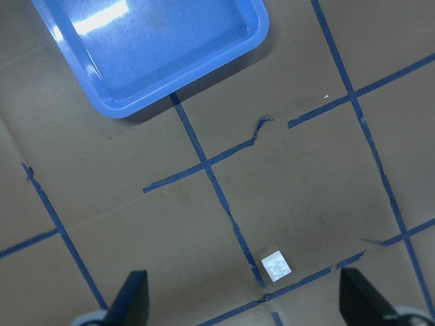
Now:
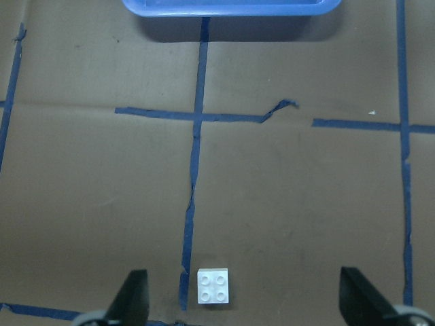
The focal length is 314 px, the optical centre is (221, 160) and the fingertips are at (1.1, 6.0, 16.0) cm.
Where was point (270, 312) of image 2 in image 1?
[316, 259]
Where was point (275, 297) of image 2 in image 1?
[316, 250]
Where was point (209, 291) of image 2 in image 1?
[276, 272]
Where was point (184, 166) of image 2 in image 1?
[216, 203]
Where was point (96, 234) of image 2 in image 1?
[182, 277]
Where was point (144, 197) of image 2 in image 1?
[200, 237]
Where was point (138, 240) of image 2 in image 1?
[212, 265]
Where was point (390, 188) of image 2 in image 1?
[359, 144]
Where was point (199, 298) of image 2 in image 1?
[272, 279]
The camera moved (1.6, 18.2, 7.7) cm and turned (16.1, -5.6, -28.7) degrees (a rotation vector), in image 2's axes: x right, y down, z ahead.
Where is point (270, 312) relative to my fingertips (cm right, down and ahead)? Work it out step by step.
Match in image 1: (316, 259)
Lens distortion: small
Corrected for the turn = (316, 259) rotated by (-16.1, 5.6, 28.7) degrees = (272, 421)
Shift in y = 421 − 312 = 109 px
Pixels from centre = 421 − 160 = 261 px
Depth = (focal length × move down − pixels from centre × move ahead) / shift = (314 × 18.2 − 261 × 7.7) / 109 = (5714.8 − 2009.7) / 109 = 3705.1 / 109 = 34.0 cm
Right of the camera = (x − centre x) × depth / focal length = (270 − 221) × 34.0 / 314 = 5.3 cm
Down from the camera = (y − centre y) × depth / focal length = (312 − 160) × 34.0 / 314 = 16.5 cm
Offset = (right, down, depth) − fingertips = (5.3, 16.5, 34.0) − (1.1, 6.0, 16.0) = (4.2, 10.5, 18.0) cm
Is that point where the fingertips would close? no
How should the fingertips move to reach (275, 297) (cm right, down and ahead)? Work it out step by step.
Match in image 1: (316, 250)
Lens distortion: small
Corrected for the turn = (316, 250) rotated by (-16.1, 5.6, 28.7) degrees = (277, 410)
Shift in y = 410 − 297 = 113 px
Pixels from centre = 410 − 160 = 250 px
Depth = (focal length × move down − pixels from centre × move ahead) / shift = (314 × 18.2 − 250 × 7.7) / 113 = (5714.8 − 1925) / 113 = 3789.8 / 113 = 33.5 cm
Right of the camera = (x − centre x) × depth / focal length = (275 − 221) × 33.5 / 314 = 5.8 cm
Down from the camera = (y − centre y) × depth / focal length = (297 − 160) × 33.5 / 314 = 14.6 cm
Offset = (right, down, depth) − fingertips = (5.8, 14.6, 33.5) − (1.1, 6.0, 16.0) = (4.7, 8.6, 17.5) cm
Is that point where the fingertips would close? no
